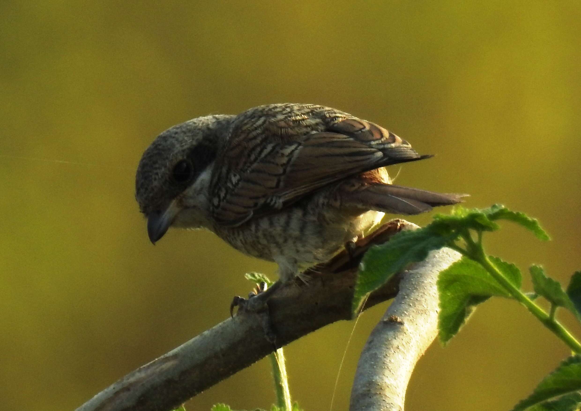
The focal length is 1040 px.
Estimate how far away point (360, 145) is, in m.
0.41
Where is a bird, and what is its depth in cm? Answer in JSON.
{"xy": [277, 182], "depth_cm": 43.8}
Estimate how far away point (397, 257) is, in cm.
25.7
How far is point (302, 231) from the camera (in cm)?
42.7
